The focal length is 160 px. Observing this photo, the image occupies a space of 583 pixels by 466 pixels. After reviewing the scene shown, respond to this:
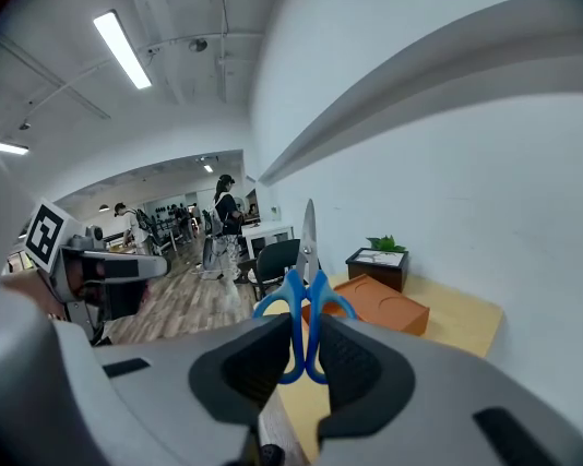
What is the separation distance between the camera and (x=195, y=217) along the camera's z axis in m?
4.37

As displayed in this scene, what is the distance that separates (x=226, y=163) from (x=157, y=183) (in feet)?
6.83

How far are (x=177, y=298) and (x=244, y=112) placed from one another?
11.951ft

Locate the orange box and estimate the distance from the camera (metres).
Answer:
[381, 303], 0.389 metres

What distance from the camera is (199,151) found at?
2.81 meters

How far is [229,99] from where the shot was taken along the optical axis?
2814mm

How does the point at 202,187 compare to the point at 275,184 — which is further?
the point at 202,187

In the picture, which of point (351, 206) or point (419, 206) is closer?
point (419, 206)

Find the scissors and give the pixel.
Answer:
(305, 299)

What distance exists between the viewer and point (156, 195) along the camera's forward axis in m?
3.99

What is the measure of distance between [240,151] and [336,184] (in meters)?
2.91

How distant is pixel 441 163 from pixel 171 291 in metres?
3.42

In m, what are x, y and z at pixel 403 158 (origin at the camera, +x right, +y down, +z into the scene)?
(0.433, -0.295, 0.531)

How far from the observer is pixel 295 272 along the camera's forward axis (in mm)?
122

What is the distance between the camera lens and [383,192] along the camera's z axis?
0.67 meters

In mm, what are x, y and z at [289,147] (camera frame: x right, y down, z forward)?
(-21, -707, 1284)

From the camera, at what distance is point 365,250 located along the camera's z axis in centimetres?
67.6

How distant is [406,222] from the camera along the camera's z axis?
1.927 ft
